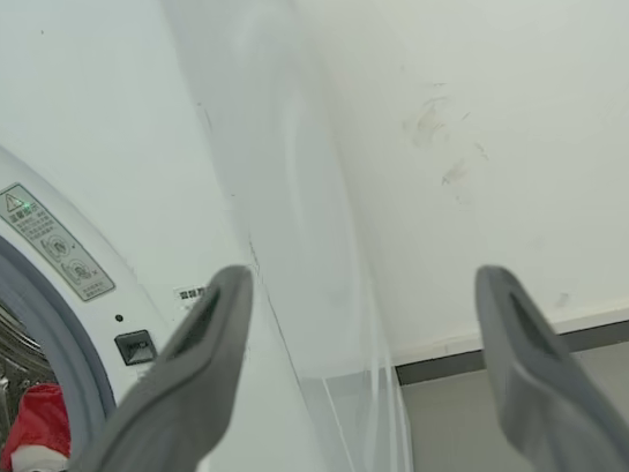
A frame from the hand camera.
Need depth of the point at 154,51 from the camera. Answer: around 11.3 inches
Compute the depth of the point at 436,427 in camera coordinates. Answer: around 36.8 inches
For the log: distance between the point at 439,274 and the point at 238,143? Answer: around 28.0 inches
Determine the distance from the point at 464,100 to the point at 611,215. Answer: around 12.3 inches
Estimate the distance from the camera to the point at 464,100. Answer: around 35.0 inches
